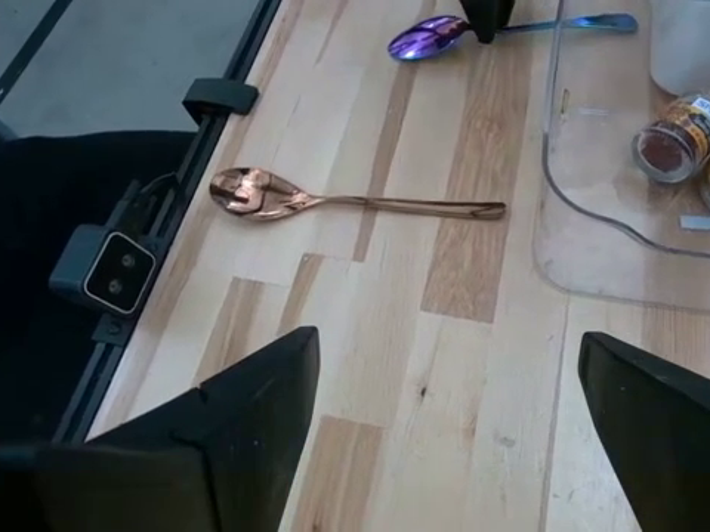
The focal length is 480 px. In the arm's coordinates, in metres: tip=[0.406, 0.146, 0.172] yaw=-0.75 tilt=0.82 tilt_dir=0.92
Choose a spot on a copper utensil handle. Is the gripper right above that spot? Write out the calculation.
Copper utensil handle: at (451, 209)
Going straight down, the gripper lands at: (458, 441)
Offset right in the picture ≈ 0.001 m
Offset up in the picture ≈ 0.153 m
Picture right, in the arm's axes = (cos(yaw), sin(yaw)) = (cos(-0.75), sin(-0.75)) = (0.732, -0.682)
Picture up, in the arm's axes = (-sin(yaw), cos(yaw)) = (0.682, 0.732)
Move = offset right × picture right + offset up × picture up = 0.001 × (0.732, -0.682) + 0.153 × (0.682, 0.732) = (0.105, 0.111) m
Goal = tip + move = (0.406, 0.146) + (0.105, 0.111) = (0.511, 0.257) m
Distance to move = √(0.105² + 0.111²) = 0.153 m
Lined up (within 0.02 m)? 0.153 ≥ 0.02, so no
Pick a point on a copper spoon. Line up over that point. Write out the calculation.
Copper spoon: at (250, 191)
Going straight down, the gripper lands at: (458, 441)
Offset right in the picture ≈ -0.137 m
Offset up in the picture ≈ 0.162 m
Picture right, in the arm's axes = (cos(yaw), sin(yaw)) = (cos(-0.75), sin(-0.75)) = (0.732, -0.682)
Picture up, in the arm's axes = (-sin(yaw), cos(yaw)) = (0.682, 0.732)
Move = offset right × picture right + offset up × picture up = -0.137 × (0.732, -0.682) + 0.162 × (0.682, 0.732) = (0.010, 0.212) m
Goal = tip + move = (0.406, 0.146) + (0.010, 0.212) = (0.416, 0.358) m
Distance to move = √(0.010² + 0.212²) = 0.212 m
Lined up to begin with (within 0.02 m)? 0.212 ≥ 0.02, so no
